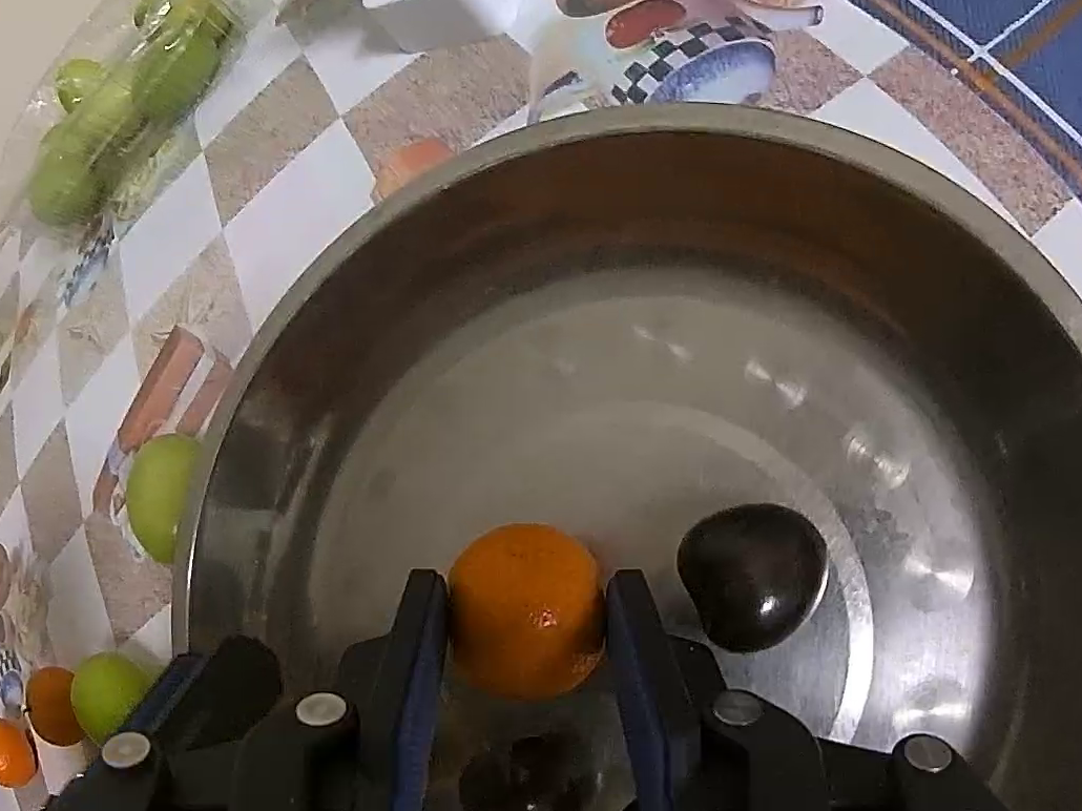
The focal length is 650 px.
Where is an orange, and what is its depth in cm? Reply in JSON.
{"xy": [524, 585], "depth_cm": 11.6}
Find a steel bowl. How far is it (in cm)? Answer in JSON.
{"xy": [618, 325], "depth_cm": 15.2}
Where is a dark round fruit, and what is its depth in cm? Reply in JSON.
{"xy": [752, 566], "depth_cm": 10.8}
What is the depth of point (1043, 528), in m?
0.096
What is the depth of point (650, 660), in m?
0.089
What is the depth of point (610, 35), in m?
0.173
